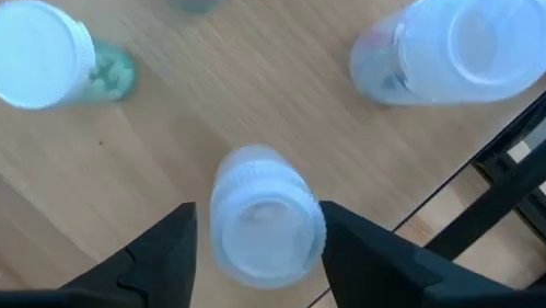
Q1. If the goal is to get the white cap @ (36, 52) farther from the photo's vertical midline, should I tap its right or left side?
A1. right

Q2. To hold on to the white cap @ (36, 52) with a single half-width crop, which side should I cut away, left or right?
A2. right

